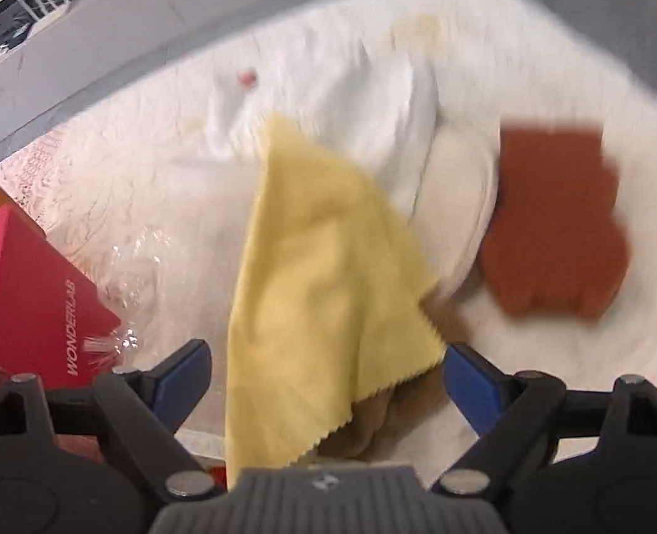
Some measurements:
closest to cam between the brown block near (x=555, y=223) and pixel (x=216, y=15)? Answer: The brown block near (x=555, y=223) sits closer.
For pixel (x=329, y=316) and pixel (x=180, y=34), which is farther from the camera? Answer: Probably pixel (x=180, y=34).
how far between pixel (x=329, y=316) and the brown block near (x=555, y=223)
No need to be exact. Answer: Roughly 119 mm in a straight line.
